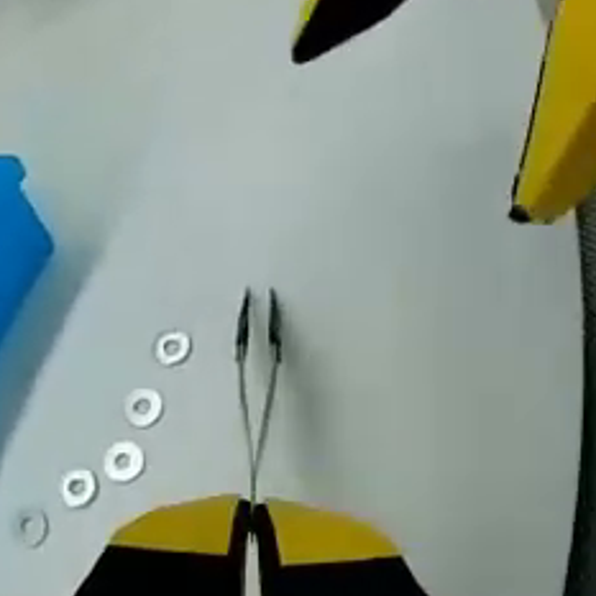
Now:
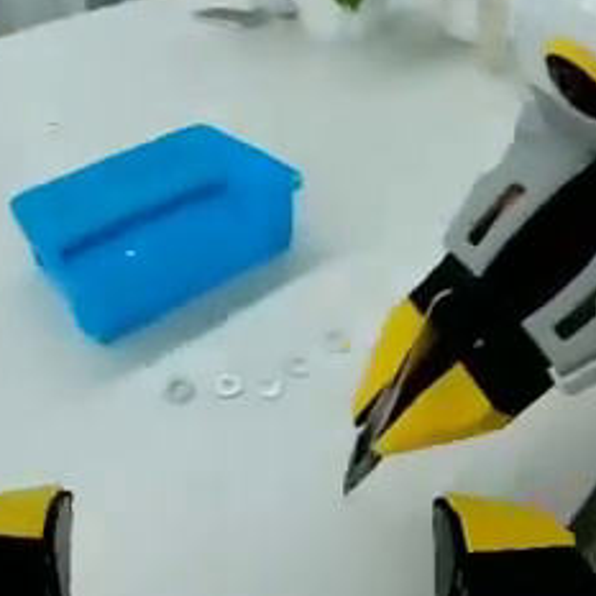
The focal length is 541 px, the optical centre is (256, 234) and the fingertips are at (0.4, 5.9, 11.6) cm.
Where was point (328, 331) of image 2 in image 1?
[154, 339]
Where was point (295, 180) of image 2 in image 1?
[17, 169]
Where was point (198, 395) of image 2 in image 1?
[52, 521]
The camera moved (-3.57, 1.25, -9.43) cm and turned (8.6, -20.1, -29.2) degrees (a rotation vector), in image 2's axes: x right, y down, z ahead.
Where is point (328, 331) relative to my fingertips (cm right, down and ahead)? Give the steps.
Match in image 1: (154, 339)
Lens distortion: small
Corrected for the turn = (154, 339) rotated by (-8.6, 20.1, 29.2) degrees = (278, 403)
Disparity in y = 403 - 331 = 72 px
Pixels from centre = 403 - 234 = 169 px
Depth = (focal length * move down - pixels from centre * move ahead) / disparity = (541 * 1.25 - 169 * (-9.43)) / 72 = (676.25 - (-1593.67)) / 72 = 2269.92 / 72 = 31.5 cm
Right of the camera ≈ 4.3 cm
Down from the camera ≈ 5.8 cm
Offset = (right, down, depth) - fingertips = (4.3, 5.8, 31.5) - (0.4, 5.9, 11.6) = (3.9, -0.1, 19.9) cm
Between the fingers? no
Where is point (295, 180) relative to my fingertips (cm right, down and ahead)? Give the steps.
Match in image 1: (17, 169)
Lens distortion: too large to triangulate
Depth by eye ≈ 35.1 cm
Right of the camera = (x - centre x) * depth / focal length = (295 - 256) * 35.1 / 541 = 2.5 cm
Down from the camera = (y - centre y) * depth / focal length = (180 - 234) * 35.1 / 541 = -3.5 cm
Offset = (right, down, depth) - fingertips = (2.5, -3.5, 35.1) - (0.4, 5.9, 11.6) = (2.1, -9.4, 23.5) cm
Between the fingers? no
